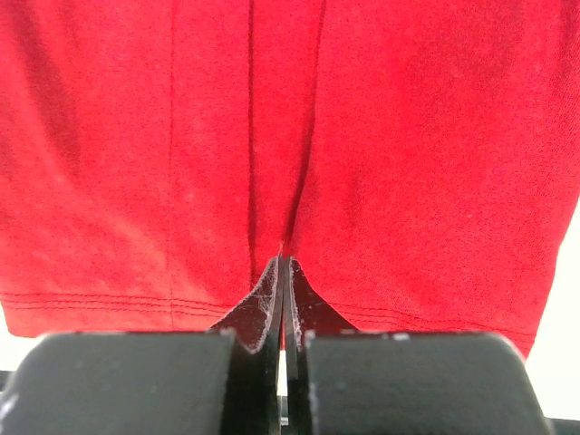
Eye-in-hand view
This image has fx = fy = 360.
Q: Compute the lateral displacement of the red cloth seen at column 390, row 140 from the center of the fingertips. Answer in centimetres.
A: Right: 4.4 cm
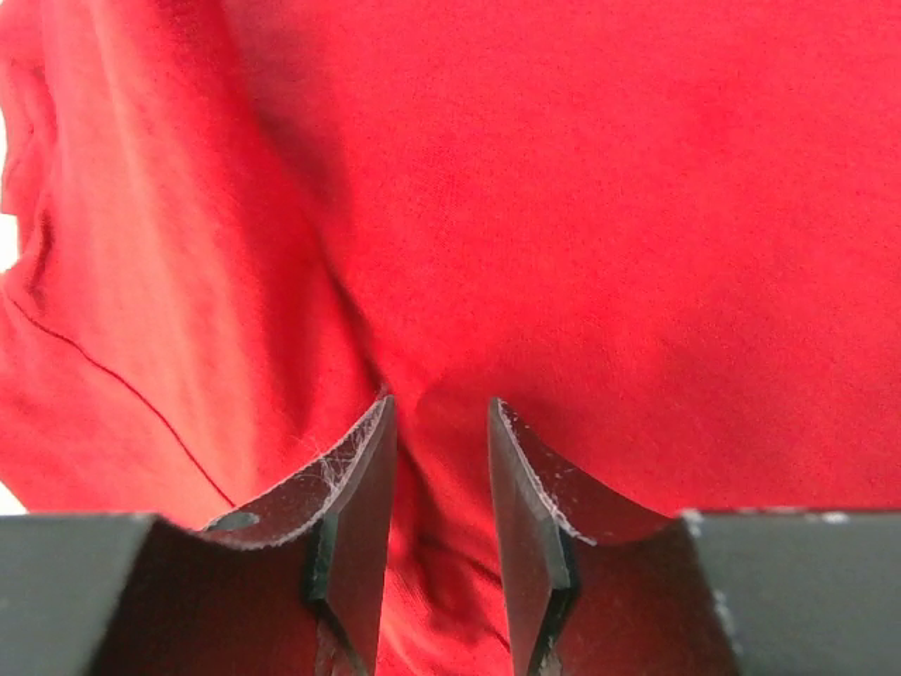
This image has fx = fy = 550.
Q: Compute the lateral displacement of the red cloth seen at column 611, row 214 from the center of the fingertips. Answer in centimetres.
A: Right: 4.3 cm
